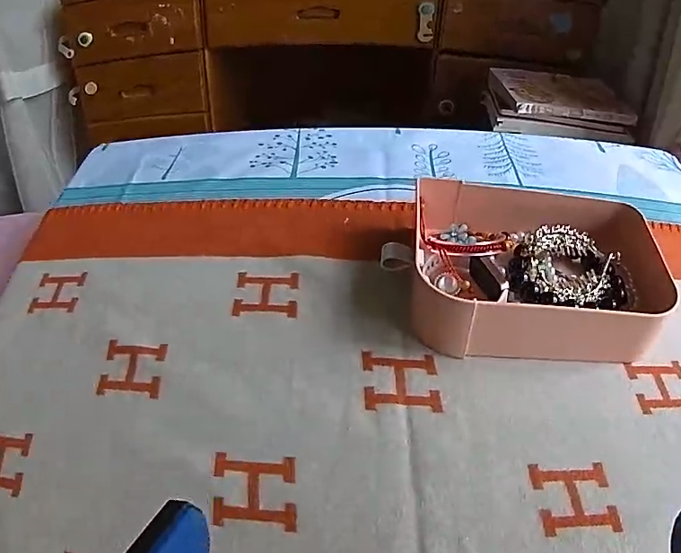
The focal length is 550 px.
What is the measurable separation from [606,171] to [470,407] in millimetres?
347

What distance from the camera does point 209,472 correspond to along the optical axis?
287mm

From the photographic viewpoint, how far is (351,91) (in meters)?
1.470

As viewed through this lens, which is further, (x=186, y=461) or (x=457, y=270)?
(x=457, y=270)

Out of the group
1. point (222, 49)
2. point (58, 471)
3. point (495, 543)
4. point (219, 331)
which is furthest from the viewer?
point (222, 49)

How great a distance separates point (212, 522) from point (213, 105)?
44.72 inches

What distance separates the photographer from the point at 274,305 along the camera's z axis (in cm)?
38.2

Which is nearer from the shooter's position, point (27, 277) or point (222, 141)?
point (27, 277)

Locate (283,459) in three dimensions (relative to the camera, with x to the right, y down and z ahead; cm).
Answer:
(-3.4, 9.9, 29.2)

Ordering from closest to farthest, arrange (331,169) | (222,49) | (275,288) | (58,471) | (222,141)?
1. (58,471)
2. (275,288)
3. (331,169)
4. (222,141)
5. (222,49)

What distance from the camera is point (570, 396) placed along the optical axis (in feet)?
1.033

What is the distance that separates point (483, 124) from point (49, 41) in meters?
1.053

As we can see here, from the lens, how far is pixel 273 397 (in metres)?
0.323

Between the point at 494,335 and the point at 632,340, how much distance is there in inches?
3.65

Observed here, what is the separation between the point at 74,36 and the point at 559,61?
109.5 centimetres

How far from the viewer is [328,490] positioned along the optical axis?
10.88 inches

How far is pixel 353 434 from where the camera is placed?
0.303m

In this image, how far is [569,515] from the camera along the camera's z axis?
25.5 centimetres

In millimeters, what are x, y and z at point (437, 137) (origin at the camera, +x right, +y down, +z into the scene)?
(98, -147, 564)

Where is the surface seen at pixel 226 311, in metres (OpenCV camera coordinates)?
(-0.080, 0.023, 0.380)

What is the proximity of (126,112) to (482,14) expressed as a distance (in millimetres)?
836

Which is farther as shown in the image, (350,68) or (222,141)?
(350,68)

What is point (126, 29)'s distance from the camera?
1092 millimetres
